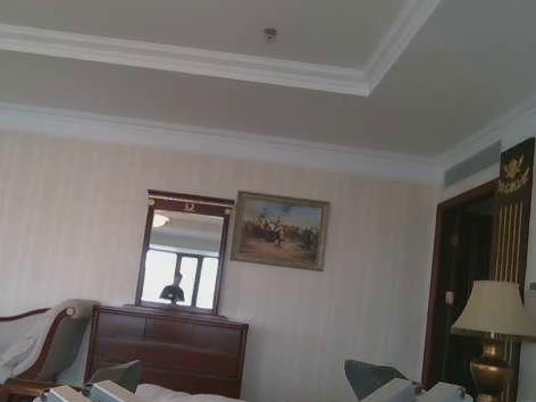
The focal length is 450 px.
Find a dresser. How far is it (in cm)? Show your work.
Pixel: (191, 352)
Opposite edges: (92, 335), (243, 361)
Span in pixels = sqrt((243 - 92)^2 + (361 - 335)^2) = 153 px
Physical span: about 110.9 cm
Depth = focal length * physical span / span in pixels = 450 * 110.9 / 153 = 326.2 cm
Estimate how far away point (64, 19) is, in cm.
269.7
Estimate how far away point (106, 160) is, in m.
3.83
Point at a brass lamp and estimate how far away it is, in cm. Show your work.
Pixel: (494, 317)
Opposite edges: (475, 281), (510, 377)
Span in pixels = sqrt((510 - 475)^2 + (377 - 281)^2) = 102 px
Physical span: about 55.0 cm
Depth = focal length * physical span / span in pixels = 450 * 55.0 / 102 = 242.6 cm
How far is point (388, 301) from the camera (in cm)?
379.1
